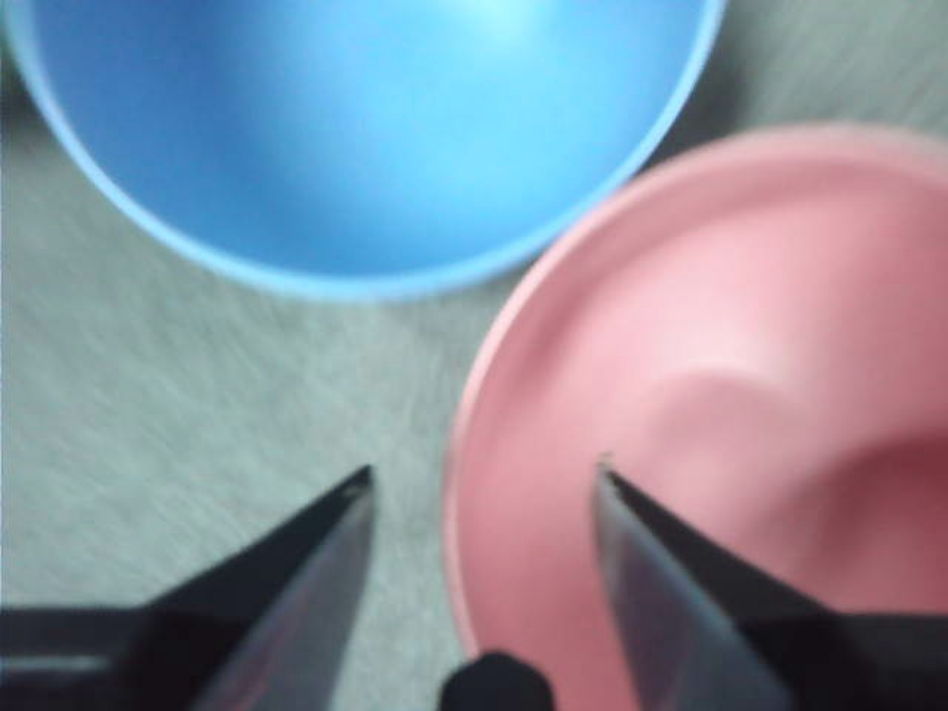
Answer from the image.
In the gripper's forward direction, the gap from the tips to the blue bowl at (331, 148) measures 9 centimetres.
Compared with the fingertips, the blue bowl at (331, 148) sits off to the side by 4 centimetres left.
